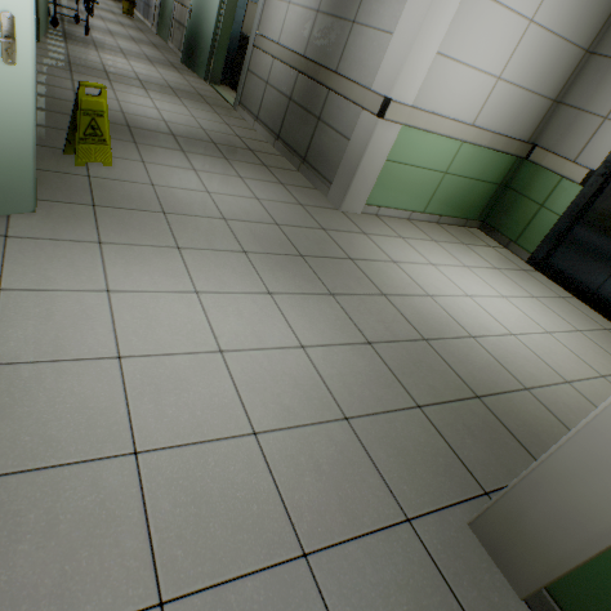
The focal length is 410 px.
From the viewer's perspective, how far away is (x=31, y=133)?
84.4 inches

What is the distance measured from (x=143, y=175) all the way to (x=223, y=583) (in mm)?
3182

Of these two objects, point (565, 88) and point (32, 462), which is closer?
point (32, 462)

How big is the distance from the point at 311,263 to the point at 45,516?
2408mm

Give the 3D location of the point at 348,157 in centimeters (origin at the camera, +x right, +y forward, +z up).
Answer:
(43, 433, 153)

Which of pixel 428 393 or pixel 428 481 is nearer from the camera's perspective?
pixel 428 481

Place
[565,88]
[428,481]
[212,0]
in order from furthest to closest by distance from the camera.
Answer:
1. [212,0]
2. [565,88]
3. [428,481]

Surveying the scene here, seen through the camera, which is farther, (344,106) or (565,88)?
(565,88)

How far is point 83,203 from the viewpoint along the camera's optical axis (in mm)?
2760

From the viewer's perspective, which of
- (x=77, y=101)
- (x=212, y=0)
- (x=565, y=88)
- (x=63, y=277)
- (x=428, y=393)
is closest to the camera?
(x=63, y=277)

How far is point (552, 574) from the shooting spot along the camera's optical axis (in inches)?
61.3

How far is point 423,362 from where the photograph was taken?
2698mm

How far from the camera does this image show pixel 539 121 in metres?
4.99

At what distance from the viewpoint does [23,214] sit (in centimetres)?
241

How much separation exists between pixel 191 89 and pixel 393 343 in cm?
630

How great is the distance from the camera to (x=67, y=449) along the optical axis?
1.41 metres

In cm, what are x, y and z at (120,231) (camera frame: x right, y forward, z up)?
(-125, 265, 50)

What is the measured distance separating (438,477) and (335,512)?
603mm

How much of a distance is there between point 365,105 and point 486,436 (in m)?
3.20

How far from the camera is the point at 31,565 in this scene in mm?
1119

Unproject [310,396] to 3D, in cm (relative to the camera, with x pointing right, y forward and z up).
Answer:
(1, 208, -45)

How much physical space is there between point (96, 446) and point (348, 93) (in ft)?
13.5

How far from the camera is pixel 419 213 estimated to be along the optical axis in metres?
5.07
